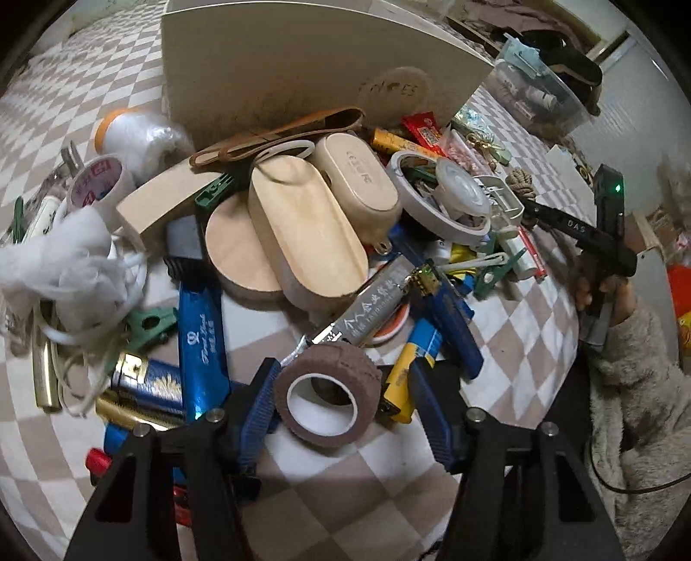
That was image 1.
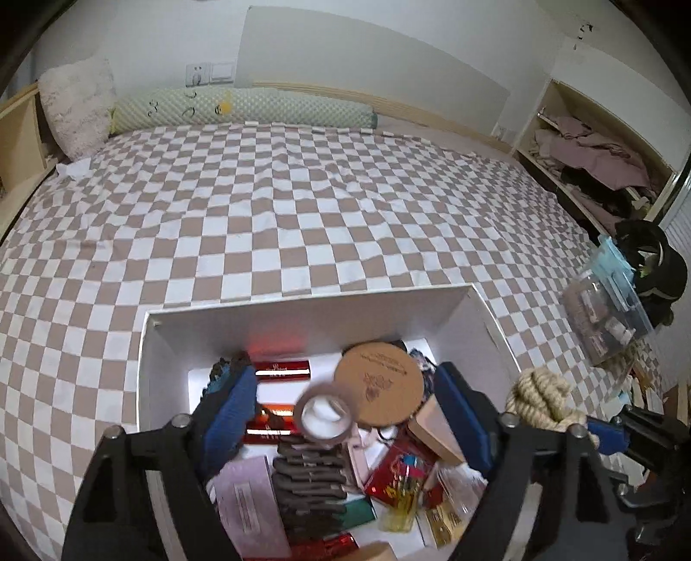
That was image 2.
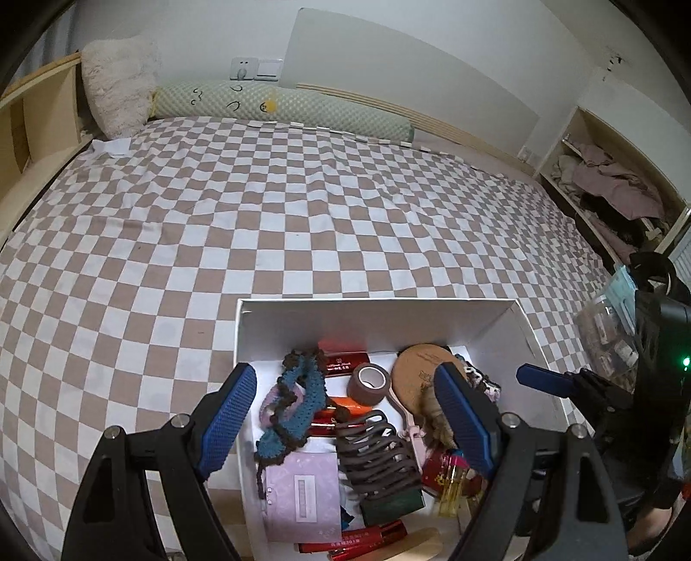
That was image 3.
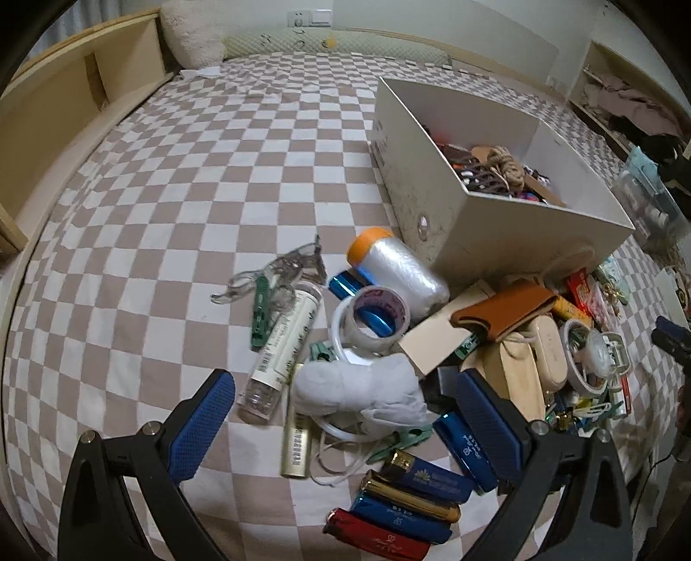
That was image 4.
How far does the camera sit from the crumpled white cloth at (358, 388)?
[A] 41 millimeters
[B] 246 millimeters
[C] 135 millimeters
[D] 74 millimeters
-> [C] 135 millimeters
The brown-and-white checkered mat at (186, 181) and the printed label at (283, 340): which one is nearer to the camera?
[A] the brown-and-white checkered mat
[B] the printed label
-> [B] the printed label
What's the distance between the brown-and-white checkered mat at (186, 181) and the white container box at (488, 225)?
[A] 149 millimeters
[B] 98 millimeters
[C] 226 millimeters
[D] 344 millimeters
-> [D] 344 millimeters
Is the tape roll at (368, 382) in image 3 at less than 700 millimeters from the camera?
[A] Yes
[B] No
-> [A] Yes
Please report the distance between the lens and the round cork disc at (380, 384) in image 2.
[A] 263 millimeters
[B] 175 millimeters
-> [A] 263 millimeters
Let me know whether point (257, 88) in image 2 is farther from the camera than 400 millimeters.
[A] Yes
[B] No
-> [A] Yes
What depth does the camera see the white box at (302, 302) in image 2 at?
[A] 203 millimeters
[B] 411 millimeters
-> [A] 203 millimeters
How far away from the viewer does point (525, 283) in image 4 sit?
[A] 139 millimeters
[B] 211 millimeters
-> [B] 211 millimeters
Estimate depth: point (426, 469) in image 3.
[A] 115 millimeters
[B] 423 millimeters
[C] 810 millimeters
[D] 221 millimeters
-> [D] 221 millimeters
